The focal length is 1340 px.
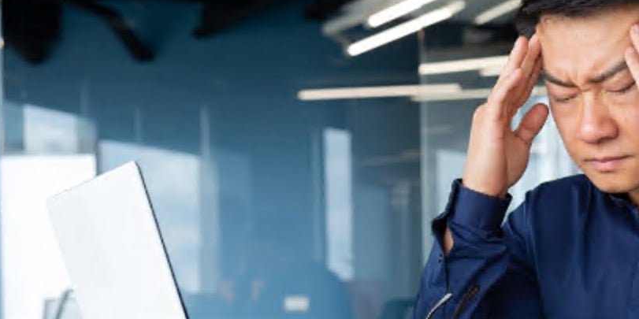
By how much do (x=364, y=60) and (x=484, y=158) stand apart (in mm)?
2510

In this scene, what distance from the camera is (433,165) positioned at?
4332 millimetres

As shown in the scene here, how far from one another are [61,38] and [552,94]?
2851 mm

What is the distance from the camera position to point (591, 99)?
1730mm

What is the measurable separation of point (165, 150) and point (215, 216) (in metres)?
0.27

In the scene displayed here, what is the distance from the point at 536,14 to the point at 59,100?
278 centimetres

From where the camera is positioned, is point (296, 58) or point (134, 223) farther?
point (296, 58)

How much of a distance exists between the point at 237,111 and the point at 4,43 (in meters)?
0.77

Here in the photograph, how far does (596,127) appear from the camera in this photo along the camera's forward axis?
67.8 inches

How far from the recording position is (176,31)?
4.38m

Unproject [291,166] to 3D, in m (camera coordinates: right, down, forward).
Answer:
(-0.09, 0.02, 4.36)

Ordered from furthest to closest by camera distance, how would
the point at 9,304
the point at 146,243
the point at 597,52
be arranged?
the point at 9,304 → the point at 597,52 → the point at 146,243

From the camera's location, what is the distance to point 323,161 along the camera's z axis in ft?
14.3

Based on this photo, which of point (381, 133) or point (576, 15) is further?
point (381, 133)

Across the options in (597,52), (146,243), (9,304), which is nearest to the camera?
(146,243)

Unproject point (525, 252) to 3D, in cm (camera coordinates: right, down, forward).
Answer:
(31, 14, 196)

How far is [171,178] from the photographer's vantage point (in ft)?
14.4

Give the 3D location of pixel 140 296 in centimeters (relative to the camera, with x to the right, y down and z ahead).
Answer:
(-16, 12, 123)

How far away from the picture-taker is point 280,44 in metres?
4.37

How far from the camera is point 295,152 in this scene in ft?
14.3

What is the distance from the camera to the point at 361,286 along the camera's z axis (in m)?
4.35

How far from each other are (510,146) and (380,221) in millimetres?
2438

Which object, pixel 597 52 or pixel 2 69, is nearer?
pixel 597 52
